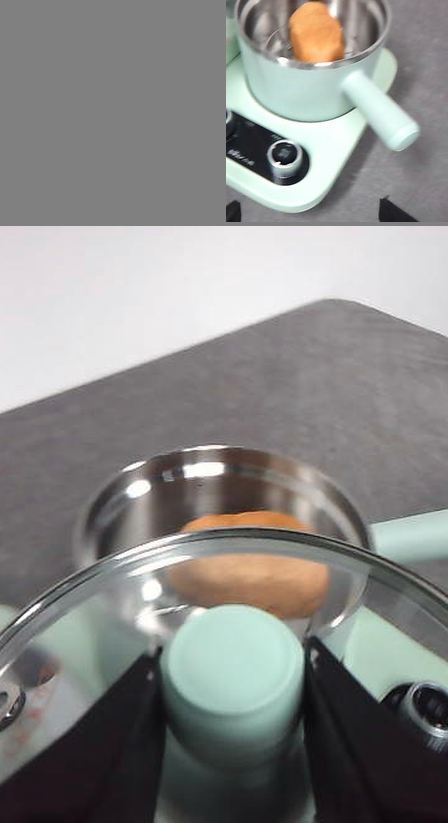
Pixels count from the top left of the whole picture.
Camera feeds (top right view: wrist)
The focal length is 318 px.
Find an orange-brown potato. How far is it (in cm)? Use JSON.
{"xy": [316, 30], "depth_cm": 31.5}
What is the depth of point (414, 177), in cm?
38.2
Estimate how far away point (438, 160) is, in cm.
39.6
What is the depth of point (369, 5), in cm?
33.9
